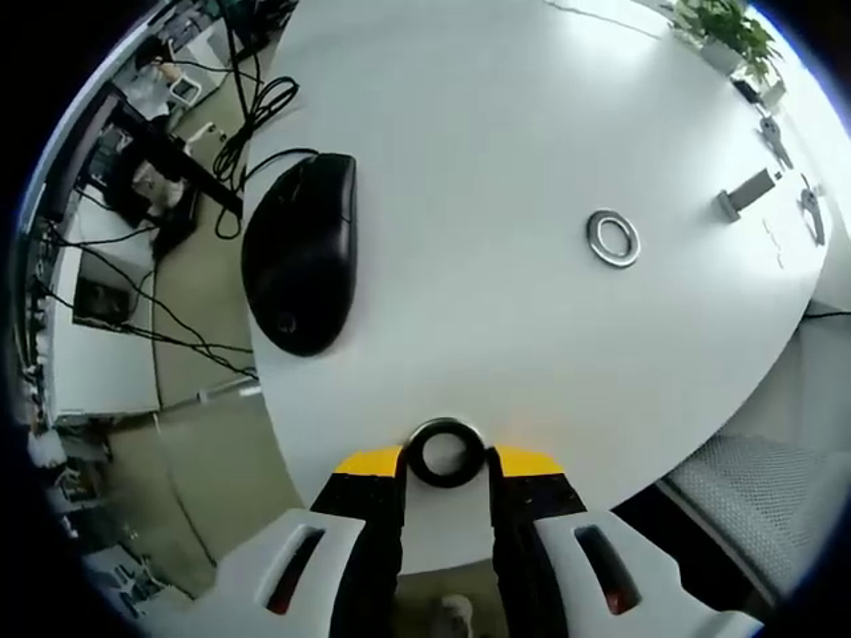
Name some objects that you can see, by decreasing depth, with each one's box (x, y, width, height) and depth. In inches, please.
silver metal ring: [586, 210, 55, 58]; 5.7 in
black computer mouse: [242, 153, 114, 203]; 4.8 in

